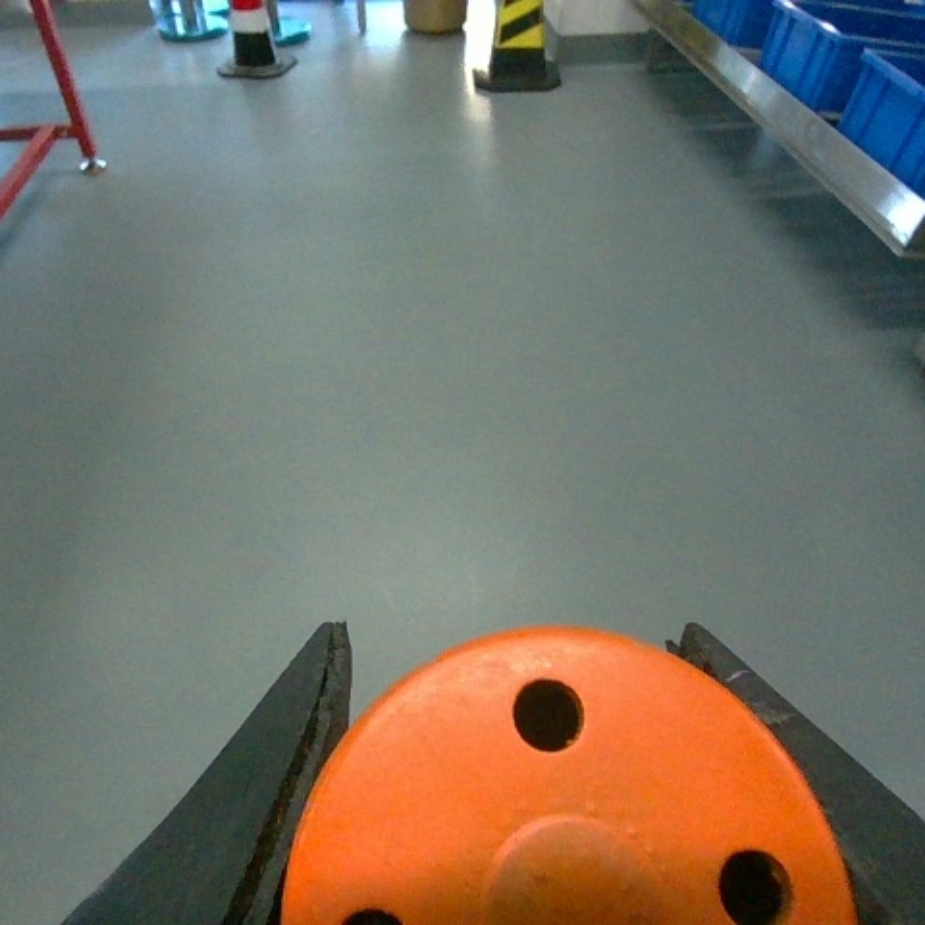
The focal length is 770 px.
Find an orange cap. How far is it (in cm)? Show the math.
Pixel: (555, 775)
Edge pixels: (322, 776), (800, 776)
Size in the image = 800 - 322 = 478 px
Physical size ≈ 3.9 cm
Depth = focal length * physical size / size in the image = 770 * 3.9 / 478 = 6.3 cm
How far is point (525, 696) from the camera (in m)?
0.067
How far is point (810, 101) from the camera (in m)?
1.921
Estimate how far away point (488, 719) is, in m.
0.066
